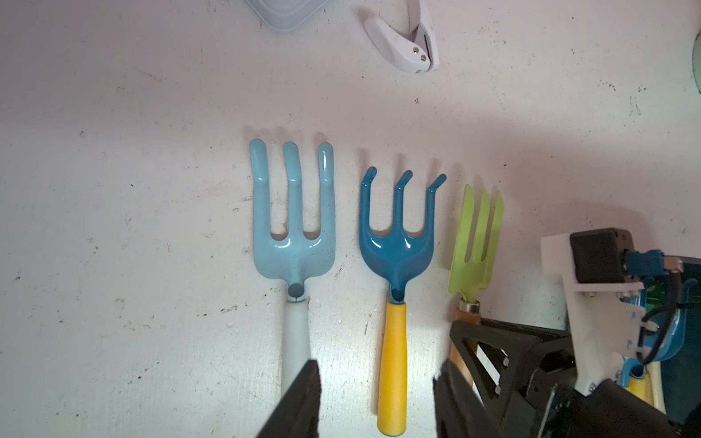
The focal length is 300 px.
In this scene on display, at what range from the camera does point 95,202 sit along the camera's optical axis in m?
0.23

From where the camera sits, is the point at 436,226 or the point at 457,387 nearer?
the point at 457,387

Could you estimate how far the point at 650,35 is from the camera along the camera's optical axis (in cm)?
32.2

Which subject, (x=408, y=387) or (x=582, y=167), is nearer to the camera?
(x=408, y=387)

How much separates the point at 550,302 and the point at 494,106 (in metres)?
0.20

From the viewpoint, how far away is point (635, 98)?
0.32m

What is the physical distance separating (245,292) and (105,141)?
14.1 centimetres

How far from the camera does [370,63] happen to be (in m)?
0.26

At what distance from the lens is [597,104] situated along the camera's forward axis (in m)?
0.31

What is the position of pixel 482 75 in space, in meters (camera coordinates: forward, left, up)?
(0.281, -0.131, 0.133)

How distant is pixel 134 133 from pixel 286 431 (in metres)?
0.24

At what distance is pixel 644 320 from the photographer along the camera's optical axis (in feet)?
0.56

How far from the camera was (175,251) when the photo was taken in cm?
23.7

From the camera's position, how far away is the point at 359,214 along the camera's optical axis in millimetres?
262

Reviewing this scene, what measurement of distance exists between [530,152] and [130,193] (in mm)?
356

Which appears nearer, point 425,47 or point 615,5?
point 425,47

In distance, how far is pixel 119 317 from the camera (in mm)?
232

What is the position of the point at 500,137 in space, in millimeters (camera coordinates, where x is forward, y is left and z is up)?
(286, -153, 77)

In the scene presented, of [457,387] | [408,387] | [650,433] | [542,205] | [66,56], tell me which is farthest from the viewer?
[542,205]

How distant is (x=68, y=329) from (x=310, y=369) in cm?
22.8

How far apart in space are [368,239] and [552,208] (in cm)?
20.8

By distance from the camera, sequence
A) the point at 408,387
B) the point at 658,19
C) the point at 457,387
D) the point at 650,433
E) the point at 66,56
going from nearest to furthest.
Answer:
the point at 457,387
the point at 650,433
the point at 66,56
the point at 408,387
the point at 658,19

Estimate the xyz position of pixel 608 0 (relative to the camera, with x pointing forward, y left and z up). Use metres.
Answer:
(0.309, -0.297, 0.236)
